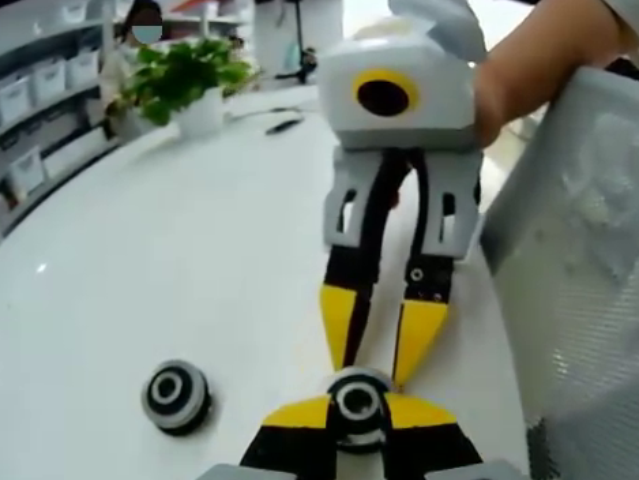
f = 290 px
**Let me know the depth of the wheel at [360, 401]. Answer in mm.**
about 117 millimeters

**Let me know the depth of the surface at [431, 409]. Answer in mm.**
about 84 millimeters

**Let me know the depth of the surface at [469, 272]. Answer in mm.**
about 201 millimeters

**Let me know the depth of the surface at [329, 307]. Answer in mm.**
about 149 millimeters

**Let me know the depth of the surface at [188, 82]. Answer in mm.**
about 603 millimeters

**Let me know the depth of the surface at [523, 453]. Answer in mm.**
about 88 millimeters

